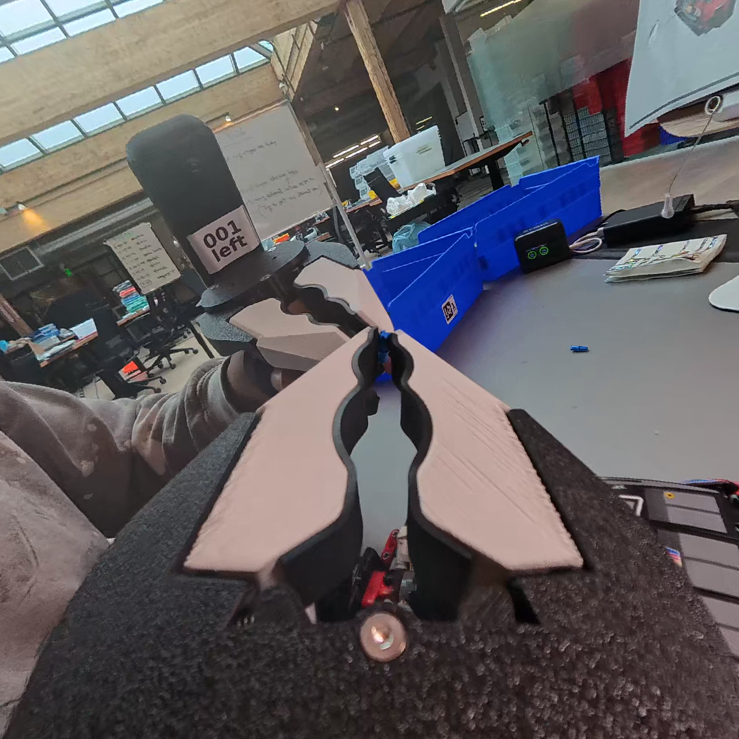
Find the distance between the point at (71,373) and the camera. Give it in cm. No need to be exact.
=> 437 centimeters.
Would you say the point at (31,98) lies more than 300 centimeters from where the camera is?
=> yes
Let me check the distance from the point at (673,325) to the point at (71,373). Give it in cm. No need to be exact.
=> Best guess: 521 centimeters.
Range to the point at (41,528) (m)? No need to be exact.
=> The depth is 0.28 meters.
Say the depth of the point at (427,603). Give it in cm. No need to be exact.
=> I'd say 21 centimeters.
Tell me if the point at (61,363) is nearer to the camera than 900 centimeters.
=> yes
